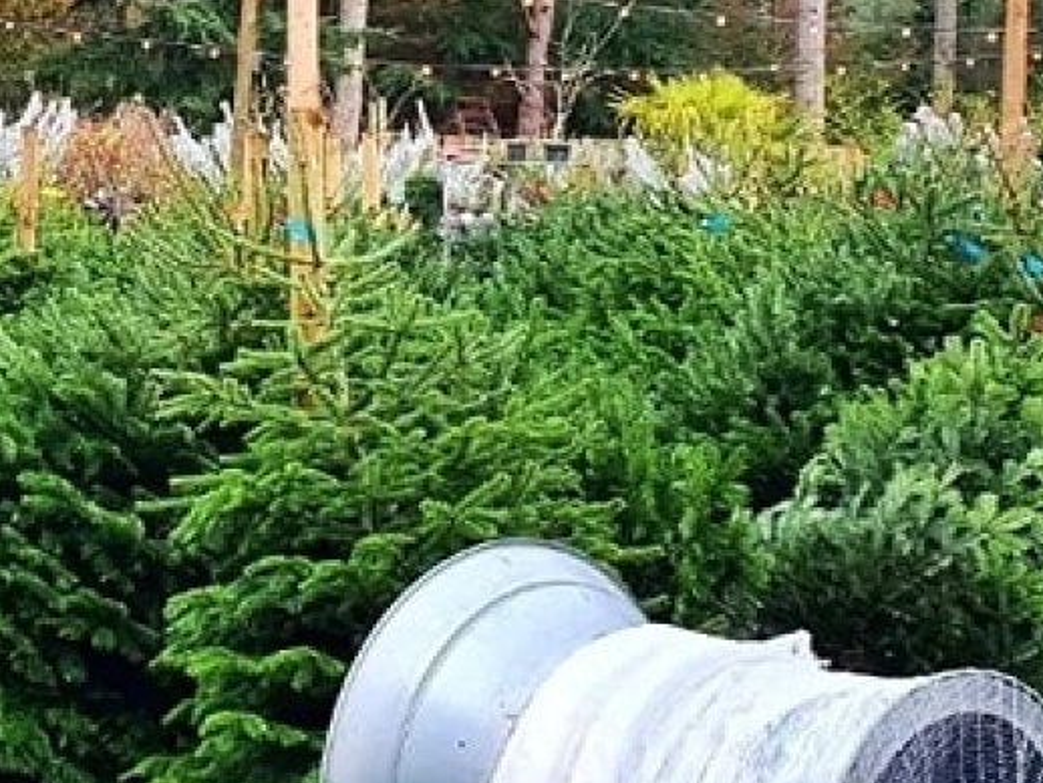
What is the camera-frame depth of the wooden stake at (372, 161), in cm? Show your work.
Edges: (377, 96), (365, 211)
Physical span across the line of sight ~ 35.4 cm
Span in pixels = sqrt((377 - 365)**2 + (211 - 96)**2) = 116 px
Focal length ~ 2360 px
Distance = focal length * physical span / span in pixels = 2360 * 35.4 / 116 = 720.2 cm
